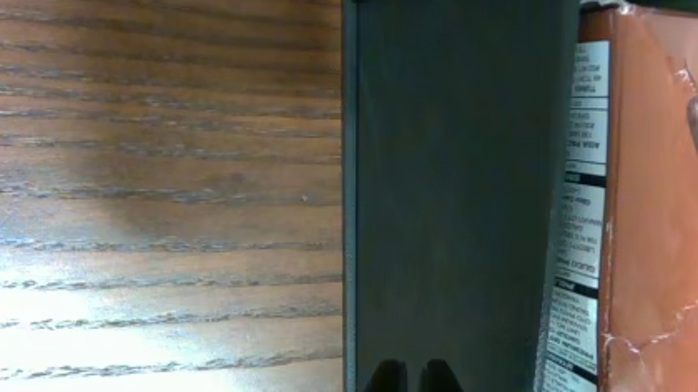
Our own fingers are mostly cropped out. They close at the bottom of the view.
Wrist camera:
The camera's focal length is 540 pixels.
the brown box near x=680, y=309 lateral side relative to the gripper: right
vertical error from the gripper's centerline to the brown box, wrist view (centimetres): up by 2.0
